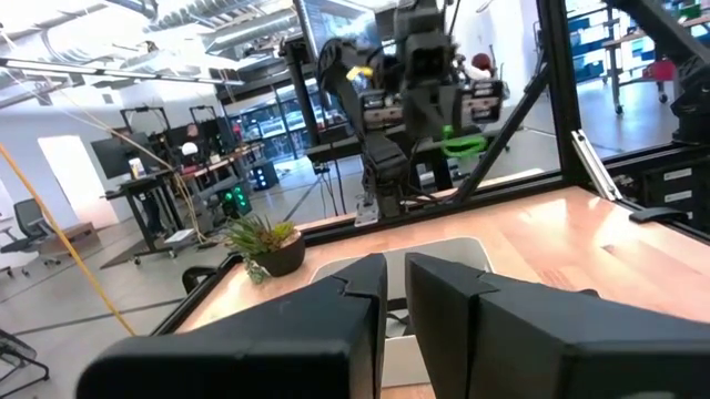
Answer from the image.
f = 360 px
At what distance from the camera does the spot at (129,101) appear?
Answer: 4350 mm, roughly.
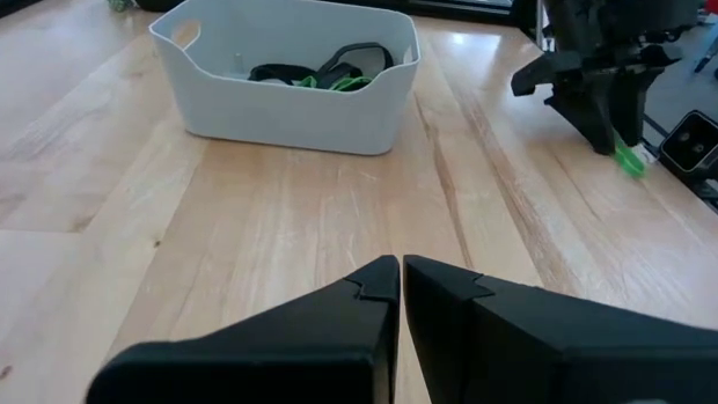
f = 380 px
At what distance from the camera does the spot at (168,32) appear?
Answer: 285 mm, roughly.
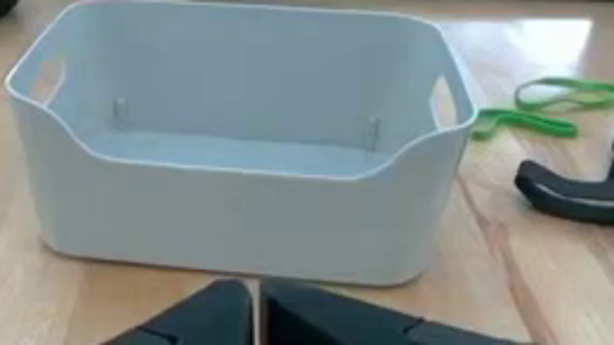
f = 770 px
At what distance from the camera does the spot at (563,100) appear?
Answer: 538 mm, roughly.
